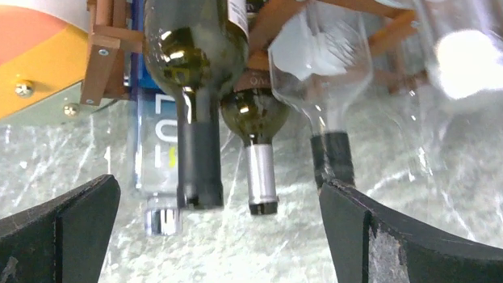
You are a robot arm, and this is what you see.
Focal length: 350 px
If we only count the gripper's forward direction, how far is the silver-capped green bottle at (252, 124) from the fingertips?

6.5 in

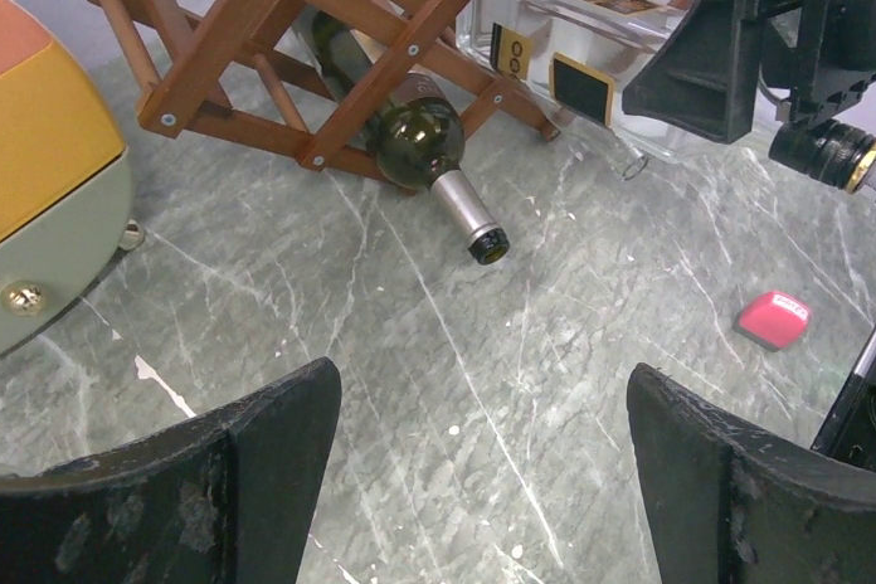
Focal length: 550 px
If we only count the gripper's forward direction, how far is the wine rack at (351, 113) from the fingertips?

10.0 in

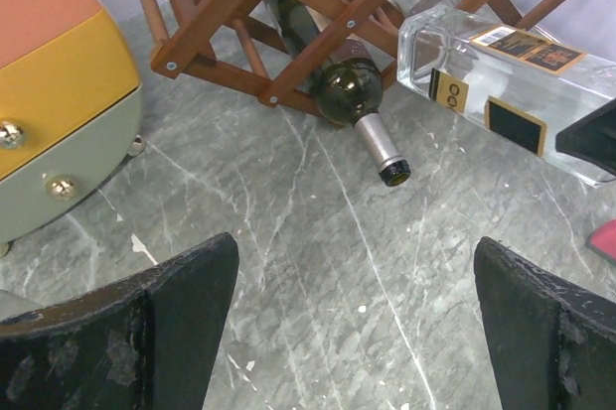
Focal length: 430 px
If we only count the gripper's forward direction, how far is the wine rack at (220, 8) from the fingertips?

8.5 in

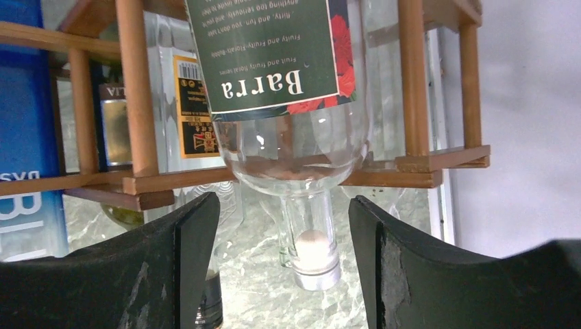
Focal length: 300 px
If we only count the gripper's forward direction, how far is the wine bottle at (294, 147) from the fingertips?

0.6 in

